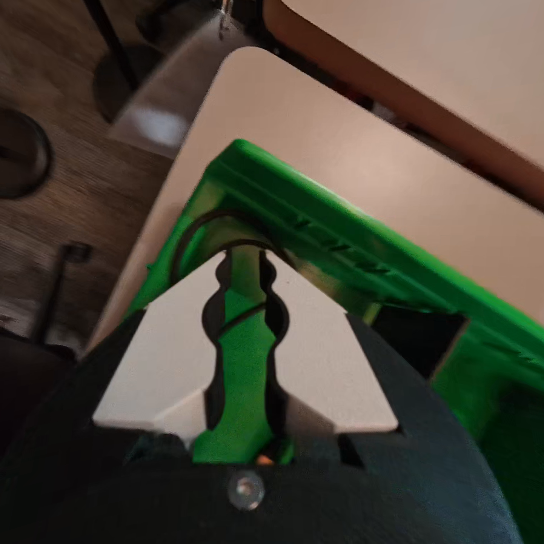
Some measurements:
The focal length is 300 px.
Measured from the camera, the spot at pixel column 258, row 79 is 213mm away.
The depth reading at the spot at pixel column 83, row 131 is 838mm.
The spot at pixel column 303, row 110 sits 220mm from the camera.
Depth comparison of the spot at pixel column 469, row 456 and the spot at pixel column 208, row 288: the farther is the spot at pixel column 208, row 288.
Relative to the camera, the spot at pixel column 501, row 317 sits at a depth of 141mm.
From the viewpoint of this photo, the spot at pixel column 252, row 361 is 222mm away.
